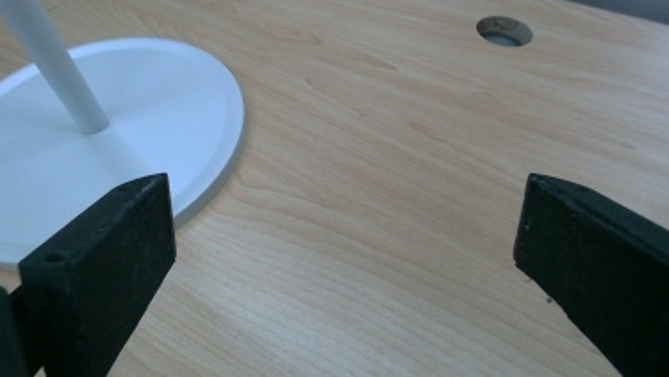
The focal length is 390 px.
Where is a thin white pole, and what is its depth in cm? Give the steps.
Location: (33, 38)
Endpoints: (24, 43), (50, 25)
Apparent size = √((50 − 24)² + (43 − 25)²) = 32 px
Actual size ≈ 1.7 cm
Distance = focal length × actual size / apparent size = 390 × 1.7 / 32 = 20.7 cm
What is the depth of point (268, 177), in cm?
25.5
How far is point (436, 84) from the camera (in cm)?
31.0
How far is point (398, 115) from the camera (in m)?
0.289
